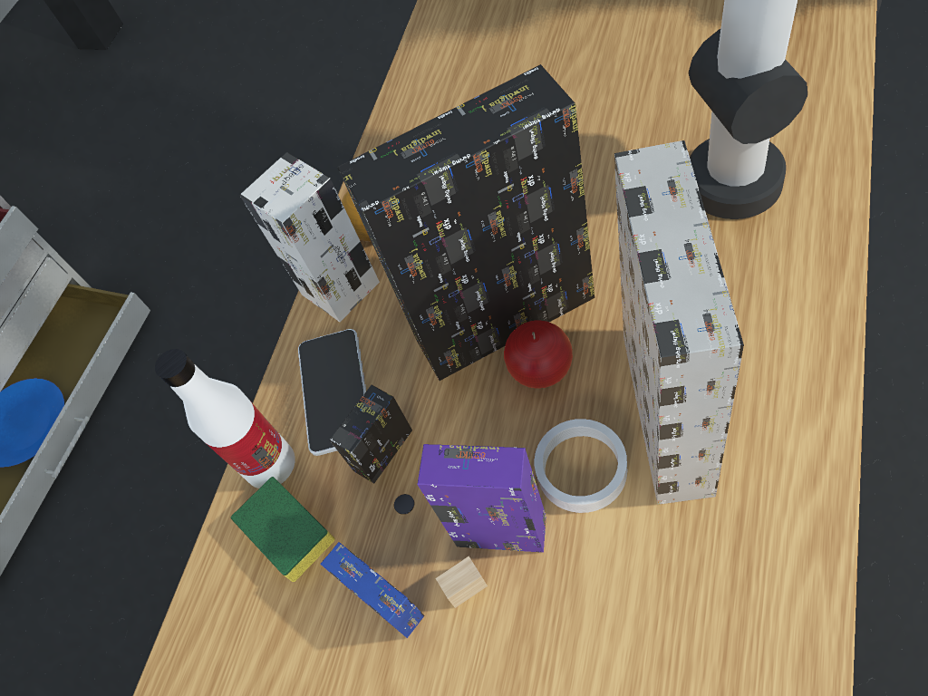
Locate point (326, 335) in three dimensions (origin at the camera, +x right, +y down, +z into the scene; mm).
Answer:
(-165, -15, 1009)

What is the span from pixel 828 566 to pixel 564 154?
45.1cm

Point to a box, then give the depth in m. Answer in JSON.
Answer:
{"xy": [484, 496], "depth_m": 0.713}

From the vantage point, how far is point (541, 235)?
83.7cm

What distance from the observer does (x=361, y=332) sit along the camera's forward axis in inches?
39.84

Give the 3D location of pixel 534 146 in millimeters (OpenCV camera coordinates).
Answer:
(62, -177, 737)

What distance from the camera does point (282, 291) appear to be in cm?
214.3

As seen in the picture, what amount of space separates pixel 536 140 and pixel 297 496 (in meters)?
0.459

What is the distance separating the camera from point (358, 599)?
2.774 feet

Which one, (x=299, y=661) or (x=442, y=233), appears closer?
(x=442, y=233)

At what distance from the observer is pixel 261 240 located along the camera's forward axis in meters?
2.246

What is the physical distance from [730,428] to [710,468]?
0.111 metres

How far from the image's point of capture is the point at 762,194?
0.962m

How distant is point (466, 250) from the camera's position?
80.2 cm

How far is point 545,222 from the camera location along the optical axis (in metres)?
0.825

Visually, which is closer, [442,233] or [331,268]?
[442,233]

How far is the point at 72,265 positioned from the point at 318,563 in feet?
5.873

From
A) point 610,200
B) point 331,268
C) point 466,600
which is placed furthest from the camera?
point 610,200
